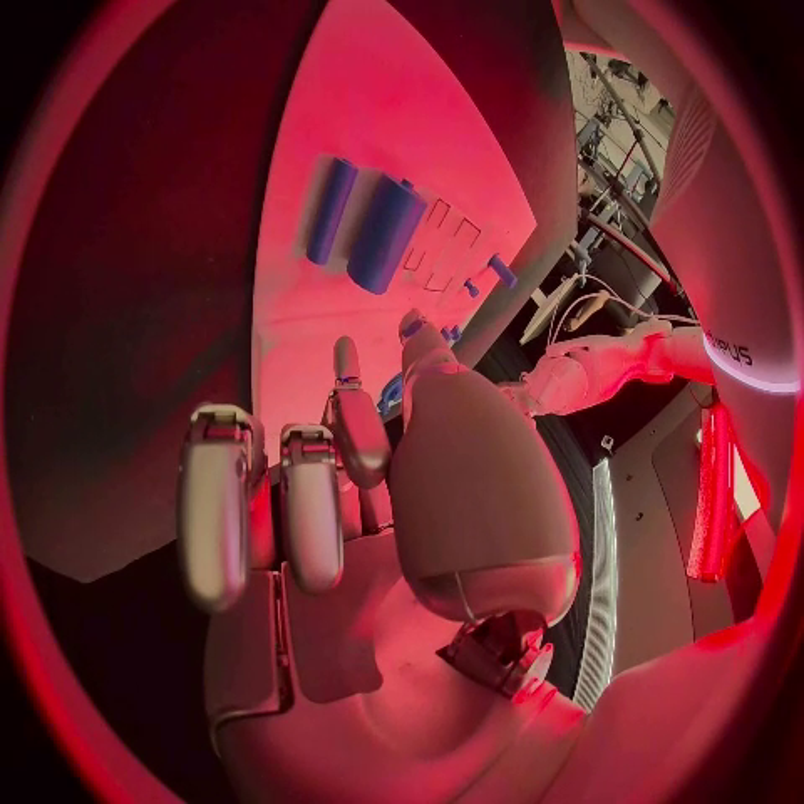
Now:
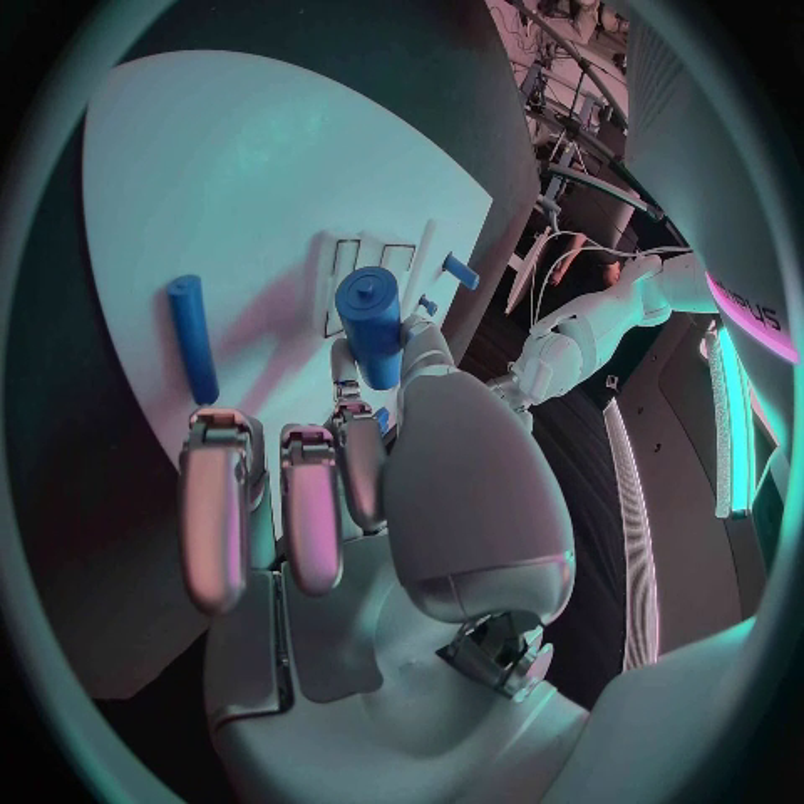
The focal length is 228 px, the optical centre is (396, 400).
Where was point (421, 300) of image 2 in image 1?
[466, 282]
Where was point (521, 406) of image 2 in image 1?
[528, 412]
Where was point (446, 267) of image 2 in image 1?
[491, 264]
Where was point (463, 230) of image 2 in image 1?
[509, 239]
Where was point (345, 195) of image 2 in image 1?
[449, 170]
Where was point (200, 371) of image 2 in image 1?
[331, 229]
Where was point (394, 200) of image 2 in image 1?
[474, 191]
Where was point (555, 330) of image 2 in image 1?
[567, 355]
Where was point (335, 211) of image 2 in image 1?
[440, 178]
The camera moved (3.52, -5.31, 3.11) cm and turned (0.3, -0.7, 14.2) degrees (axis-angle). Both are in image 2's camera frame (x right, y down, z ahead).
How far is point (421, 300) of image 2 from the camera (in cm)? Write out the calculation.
In image 1: (466, 282)
Lens distortion: too large to triangulate
Estimated depth ~ 24.3 cm
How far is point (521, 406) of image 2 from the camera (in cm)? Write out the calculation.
In image 1: (528, 412)
Lens distortion: too large to triangulate
Estimated depth ~ 36.3 cm
